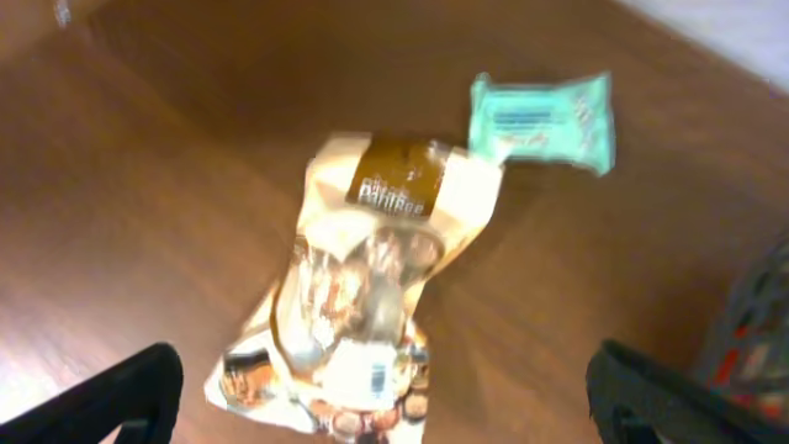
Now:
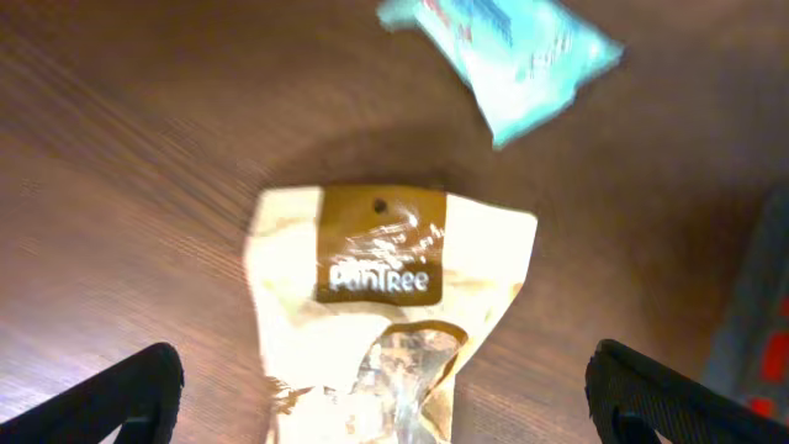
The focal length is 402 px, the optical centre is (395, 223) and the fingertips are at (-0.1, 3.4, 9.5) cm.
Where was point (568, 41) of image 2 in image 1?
[590, 113]
